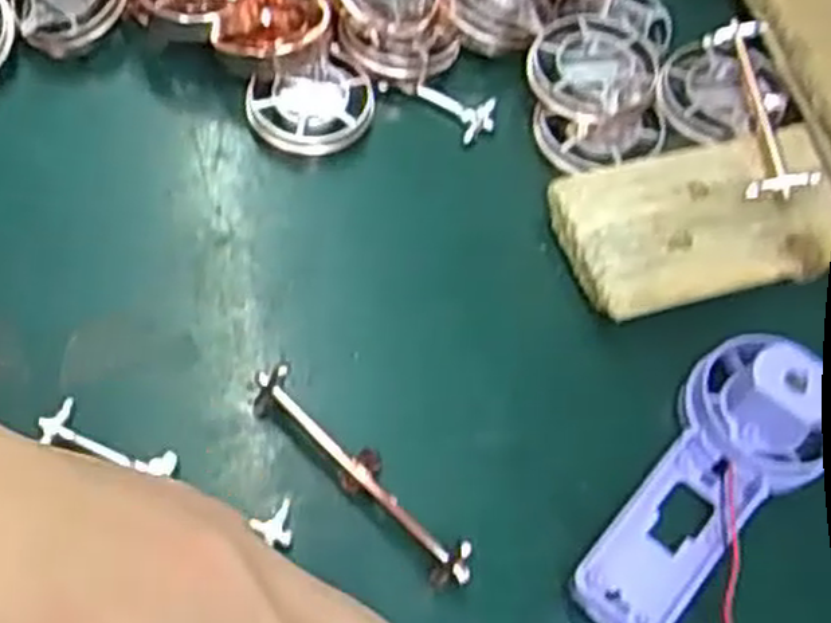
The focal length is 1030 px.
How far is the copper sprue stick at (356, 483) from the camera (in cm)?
26.3
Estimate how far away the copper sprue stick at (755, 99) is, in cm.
31.6
